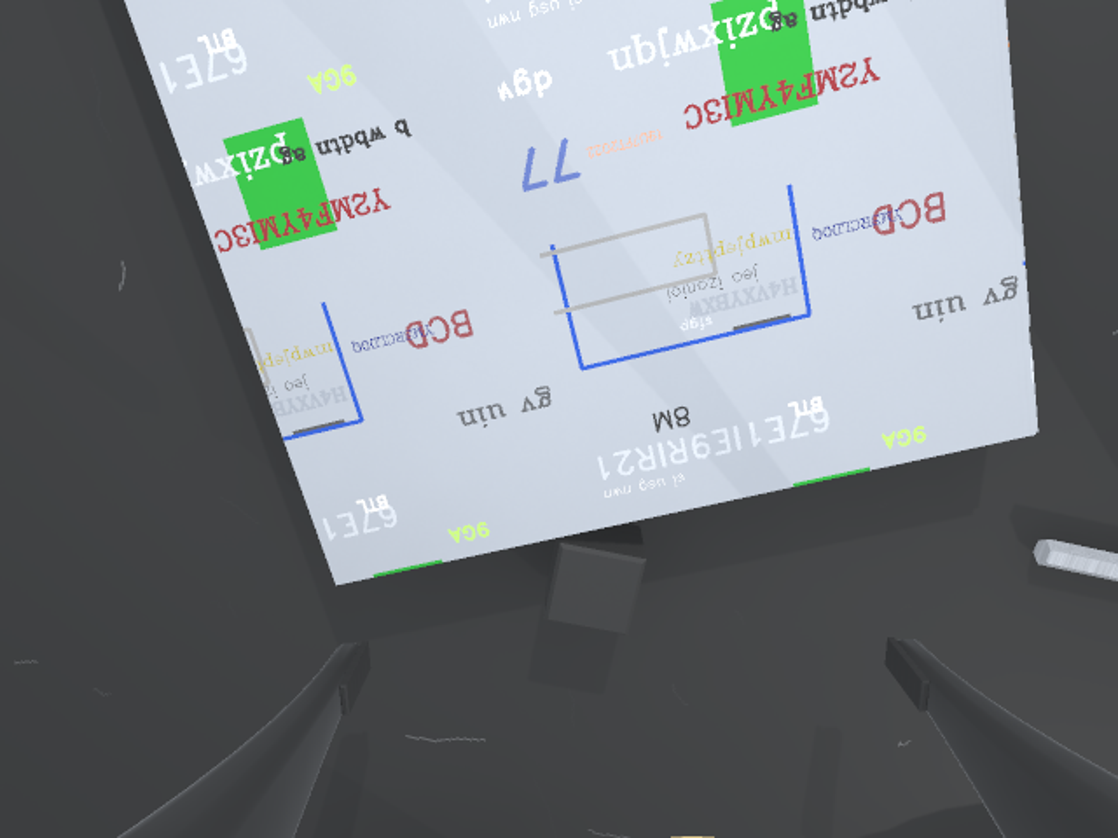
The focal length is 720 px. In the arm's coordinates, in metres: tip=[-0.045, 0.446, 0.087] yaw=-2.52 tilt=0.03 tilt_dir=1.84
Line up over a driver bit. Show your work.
Driver bit: at (1076, 559)
Going straight down, the gripper lands at: (623, 629)
Gap right in the image: about 0.102 m
Gap up in the image: about 0.010 m
Image right, in the arm's axes = (cos(yaw), sin(yaw)) = (cos(-2.52), sin(-2.52)) = (-0.813, -0.582)
Image up, in the arm's axes = (-sin(yaw), cos(yaw)) = (0.582, -0.813)
Move = gap right * image right + gap up * image up = 0.102 * (-0.813, -0.582) + 0.010 * (0.582, -0.813) = (-0.077, -0.067) m
Target = tip + move = (-0.045, 0.446) + (-0.077, -0.067) = (-0.122, 0.379) m
Length of the move = sqrt((-0.077)^2 + (-0.067)^2) = 0.102 m
Already lined up (within 0.02 m)? 0.102 >= 0.02, so no
